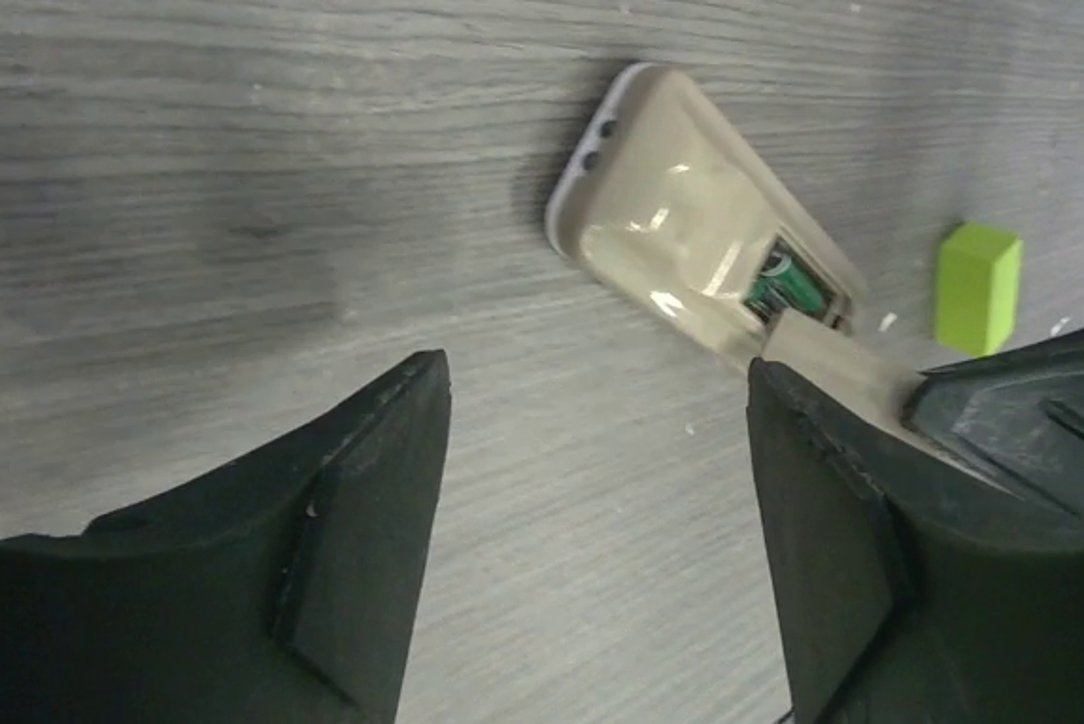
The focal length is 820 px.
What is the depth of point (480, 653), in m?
0.21
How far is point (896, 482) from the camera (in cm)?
8.7
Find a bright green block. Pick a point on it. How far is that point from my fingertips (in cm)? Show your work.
Where the fingertips would meet: at (592, 373), depth ≈ 14.9 cm
Bright green block: at (979, 256), depth ≈ 32.6 cm
Forward = object depth - fingertip depth = 32.6 - 14.9 = 17.7 cm
Right of the fingertips ≈ 15.1 cm
Down from the fingertips ≈ -2.5 cm
Straight-line distance = √(forward² + right² + down²) = √(17.7² + 15.1² + (-2.5)²) = 23.4 cm
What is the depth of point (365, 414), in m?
0.11
